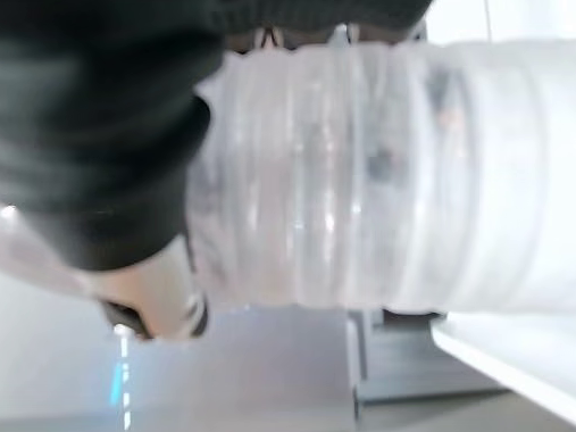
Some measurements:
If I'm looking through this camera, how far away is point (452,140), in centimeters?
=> 8.5 cm
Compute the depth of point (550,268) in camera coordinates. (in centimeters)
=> 9.2 cm
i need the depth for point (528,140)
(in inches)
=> 3.4 in
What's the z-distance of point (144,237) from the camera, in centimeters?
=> 7.0 cm
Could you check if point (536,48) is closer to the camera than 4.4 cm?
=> No
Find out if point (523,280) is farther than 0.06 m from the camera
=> Yes
